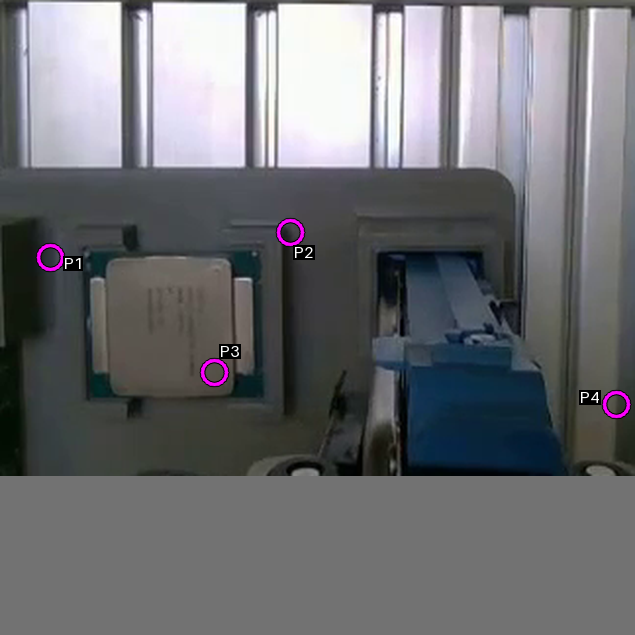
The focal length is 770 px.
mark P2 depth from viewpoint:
23.7 cm
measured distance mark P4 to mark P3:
12.8 cm
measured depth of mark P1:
24.3 cm
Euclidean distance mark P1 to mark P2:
7.4 cm
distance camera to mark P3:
23.1 cm
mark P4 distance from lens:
24.6 cm
